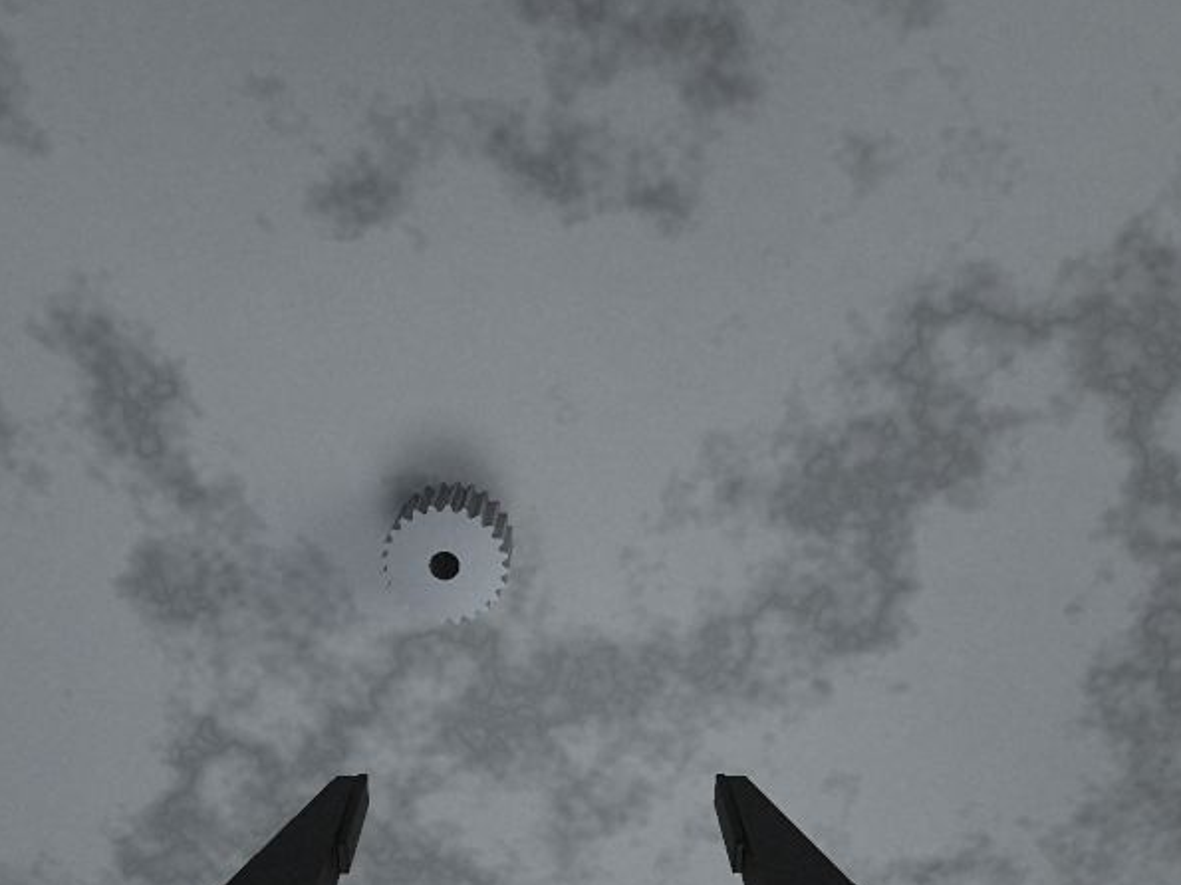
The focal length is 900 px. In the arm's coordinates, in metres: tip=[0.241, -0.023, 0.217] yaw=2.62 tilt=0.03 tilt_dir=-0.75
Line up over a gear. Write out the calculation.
Gear: at (453, 530)
Spot straight below the gripper: (556, 513)
Gap right in the picture ≈ -0.026 m
Gap up in the picture ≈ 0.001 m
Picture right, in the arm's axes = (cos(yaw), sin(yaw)) = (cos(2.62), sin(2.62)) = (-0.867, 0.498)
Picture up, in the arm's axes = (-sin(yaw), cos(yaw)) = (-0.498, -0.867)
Move = gap right · picture right + gap up · picture up = -0.026 · (-0.867, 0.498) + 0.001 · (-0.498, -0.867) = (0.022, -0.014) m
Goal = tip + move = (0.241, -0.023) + (0.022, -0.014) = (0.263, -0.037) m
Length of the move = √(0.022² + (-0.014)²) = 0.026 m
Already lined up (within 0.02 m)? 0.026 ≥ 0.02, so no
